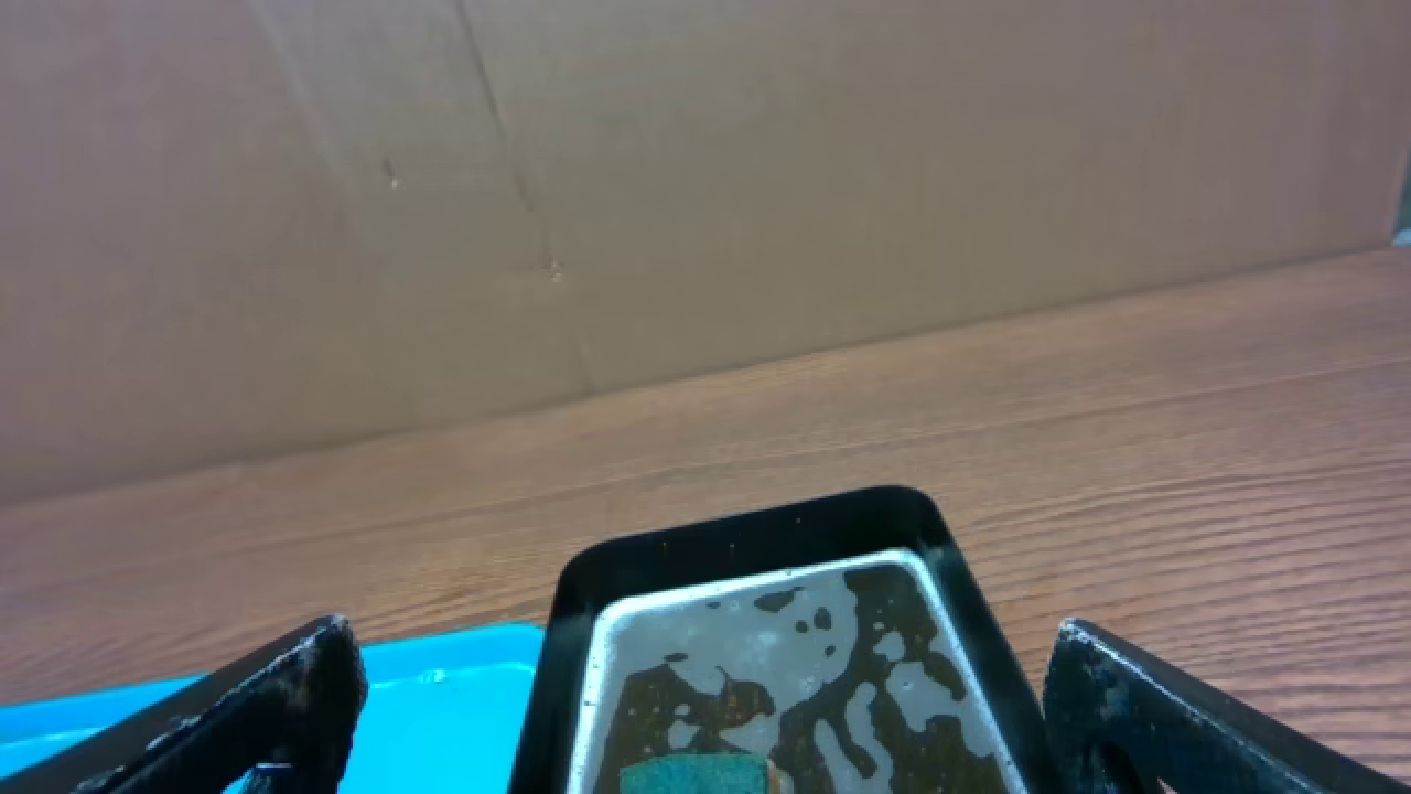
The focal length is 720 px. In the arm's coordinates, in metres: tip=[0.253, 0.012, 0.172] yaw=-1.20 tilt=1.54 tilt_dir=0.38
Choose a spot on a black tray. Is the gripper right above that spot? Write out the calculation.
Black tray: at (706, 695)
Spot straight below the gripper: below the picture
Gap right in the picture ≈ -0.041 m
Gap up in the picture ≈ 0.154 m
Picture right, in the arm's axes = (cos(yaw), sin(yaw)) = (cos(-1.20), sin(-1.20)) = (0.362, -0.932)
Picture up, in the arm's axes = (-sin(yaw), cos(yaw)) = (0.932, 0.362)
Move = gap right × picture right + gap up × picture up = -0.041 × (0.362, -0.932) + 0.154 × (0.932, 0.362) = (0.129, 0.094) m
Target = tip + move = (0.253, 0.012) + (0.129, 0.094) = (0.382, 0.106) m
Length of the move = √(0.129² + 0.094²) = 0.160 m
Lined up (within 0.02 m)? 0.160 ≥ 0.02, so no
